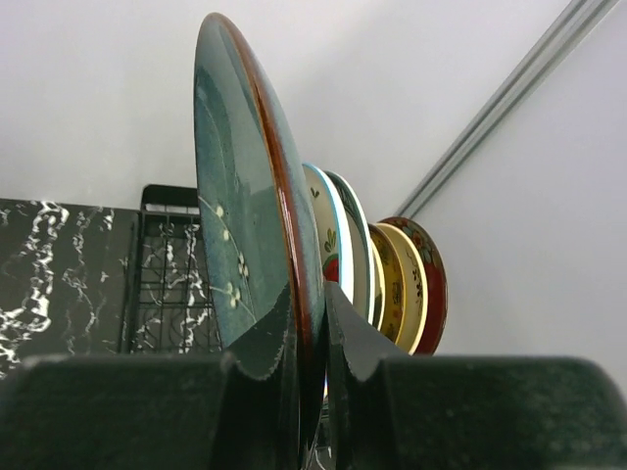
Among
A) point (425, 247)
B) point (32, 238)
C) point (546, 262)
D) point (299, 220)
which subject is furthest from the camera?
point (32, 238)

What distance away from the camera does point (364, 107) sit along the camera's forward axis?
1.812 feet

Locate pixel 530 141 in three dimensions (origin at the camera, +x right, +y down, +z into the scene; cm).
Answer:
(29.8, -13.6, 53.1)

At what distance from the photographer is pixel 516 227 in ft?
1.79

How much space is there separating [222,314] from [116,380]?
0.23 m

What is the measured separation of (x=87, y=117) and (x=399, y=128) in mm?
439

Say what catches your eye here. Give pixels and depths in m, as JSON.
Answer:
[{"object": "rack", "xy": [162, 264], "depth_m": 0.614}]

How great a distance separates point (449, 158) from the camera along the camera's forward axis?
0.65 metres

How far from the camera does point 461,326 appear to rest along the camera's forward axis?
2.061ft

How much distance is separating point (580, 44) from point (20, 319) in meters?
0.80

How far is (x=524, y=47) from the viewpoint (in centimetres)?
50.8

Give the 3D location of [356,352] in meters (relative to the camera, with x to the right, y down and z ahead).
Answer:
(0.008, 0.023, 0.079)

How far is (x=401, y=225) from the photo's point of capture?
0.37m

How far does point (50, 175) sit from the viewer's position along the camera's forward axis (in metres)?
0.56

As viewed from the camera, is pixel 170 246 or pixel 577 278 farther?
pixel 170 246

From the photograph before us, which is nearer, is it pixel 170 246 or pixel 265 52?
pixel 265 52

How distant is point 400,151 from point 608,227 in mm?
315

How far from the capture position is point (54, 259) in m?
0.56
